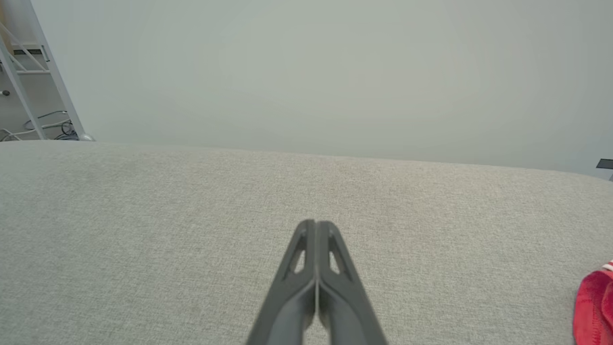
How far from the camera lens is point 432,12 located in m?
0.550

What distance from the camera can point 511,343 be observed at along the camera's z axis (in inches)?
8.94

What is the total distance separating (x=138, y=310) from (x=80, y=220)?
156 mm

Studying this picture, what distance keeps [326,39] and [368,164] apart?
0.265 meters

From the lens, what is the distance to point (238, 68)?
670 mm

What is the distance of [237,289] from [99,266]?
133mm

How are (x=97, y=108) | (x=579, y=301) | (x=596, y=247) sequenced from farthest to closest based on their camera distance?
1. (x=97, y=108)
2. (x=596, y=247)
3. (x=579, y=301)

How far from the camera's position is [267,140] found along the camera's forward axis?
745mm

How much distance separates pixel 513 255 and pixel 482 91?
0.387 meters

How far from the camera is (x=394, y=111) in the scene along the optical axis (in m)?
0.651

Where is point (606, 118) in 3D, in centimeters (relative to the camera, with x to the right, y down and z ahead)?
(52.7, -9.5, 57.8)

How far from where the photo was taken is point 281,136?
2.401ft

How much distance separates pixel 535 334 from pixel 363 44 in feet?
1.654

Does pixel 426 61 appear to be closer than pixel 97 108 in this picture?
Yes

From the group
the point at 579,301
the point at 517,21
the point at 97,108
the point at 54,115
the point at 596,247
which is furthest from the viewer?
the point at 54,115

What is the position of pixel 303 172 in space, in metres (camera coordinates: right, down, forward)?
(-0.004, 0.000, 0.438)

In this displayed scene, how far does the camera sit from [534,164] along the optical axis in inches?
25.46

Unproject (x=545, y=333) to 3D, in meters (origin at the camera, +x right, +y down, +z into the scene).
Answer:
(0.177, 0.119, 0.234)

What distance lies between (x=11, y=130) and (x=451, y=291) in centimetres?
201.7

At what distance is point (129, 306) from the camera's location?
257 mm

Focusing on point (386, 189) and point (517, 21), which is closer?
point (386, 189)

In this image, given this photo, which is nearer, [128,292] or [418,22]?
[128,292]

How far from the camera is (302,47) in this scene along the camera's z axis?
0.621 meters
